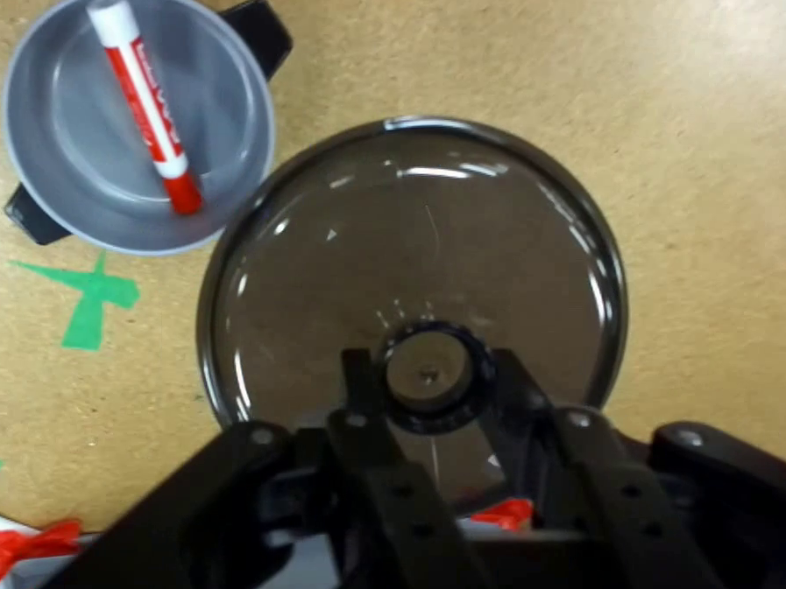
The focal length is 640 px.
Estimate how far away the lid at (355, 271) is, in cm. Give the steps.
Real size: about 12.3 cm
Endpoints: (204, 283), (617, 253)
Size in pixels = sqrt((617 - 204)^2 + (283 - 253)^2) = 414 px
Distance from the camera = focal length * real size / size in pixels = 640 * 12.3 / 414 = 19.0 cm
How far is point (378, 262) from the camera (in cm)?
18.7
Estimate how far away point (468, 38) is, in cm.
35.3
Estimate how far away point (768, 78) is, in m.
0.38
